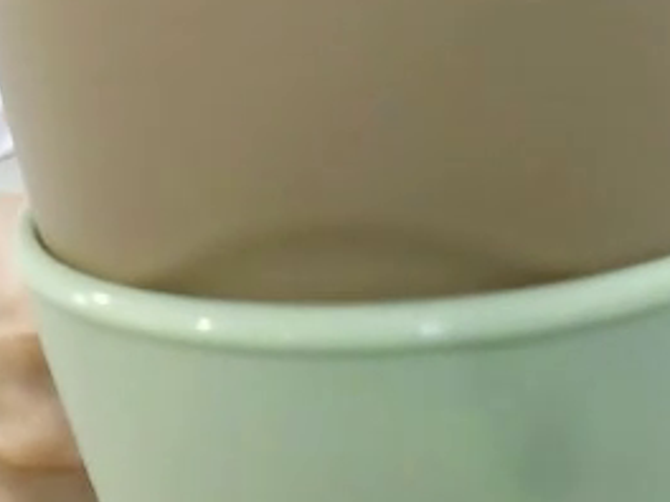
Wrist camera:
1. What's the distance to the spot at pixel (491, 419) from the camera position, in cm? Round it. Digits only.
6
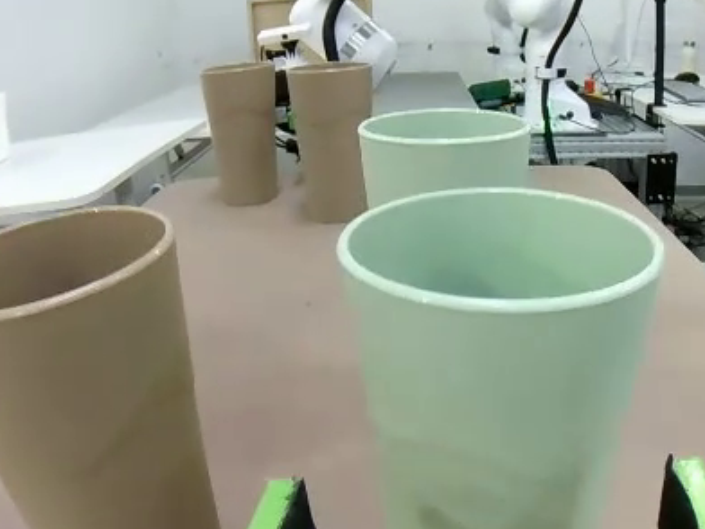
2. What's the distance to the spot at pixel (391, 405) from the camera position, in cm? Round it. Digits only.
16
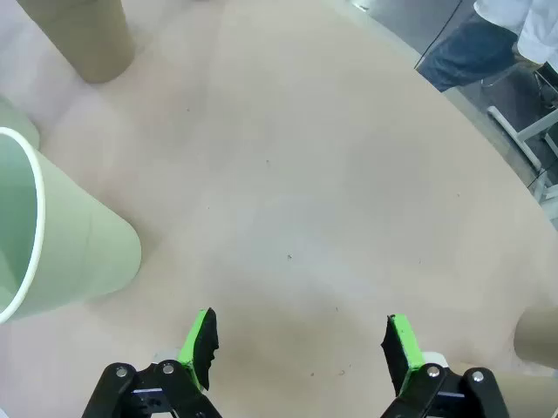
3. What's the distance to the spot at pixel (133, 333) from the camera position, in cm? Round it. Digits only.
23
